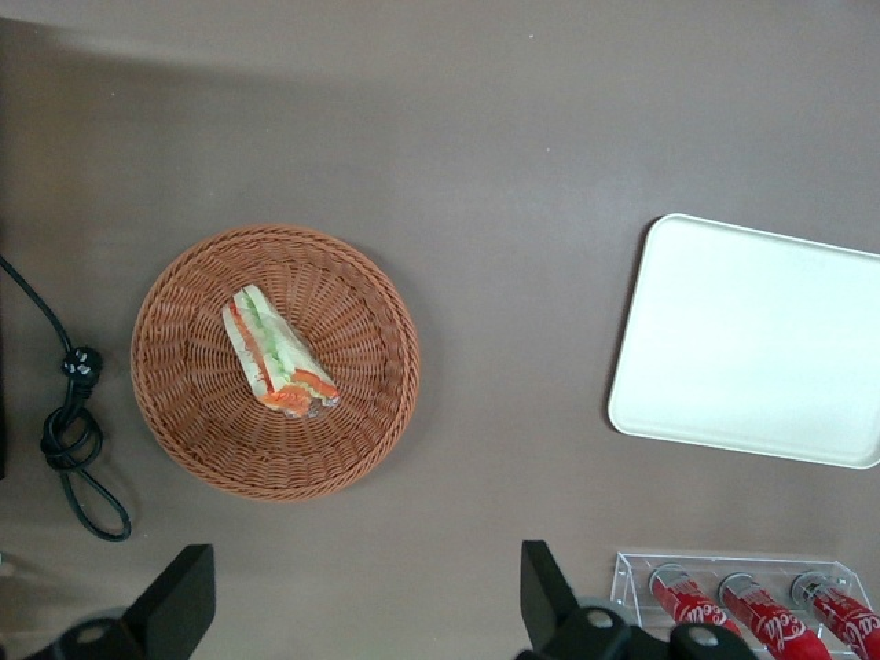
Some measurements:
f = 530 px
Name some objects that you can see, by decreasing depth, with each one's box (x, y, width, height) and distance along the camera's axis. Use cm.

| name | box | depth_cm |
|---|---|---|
| red soda can | [649, 564, 92, 71] | 64.7 |
| white rectangular tray | [609, 214, 271, 255] | 64.2 |
| red soda can | [792, 572, 88, 88] | 60.7 |
| red soda can | [719, 573, 111, 87] | 59.2 |
| round wicker basket | [132, 226, 287, 276] | 58.0 |
| wrapped sandwich | [223, 285, 117, 133] | 48.5 |

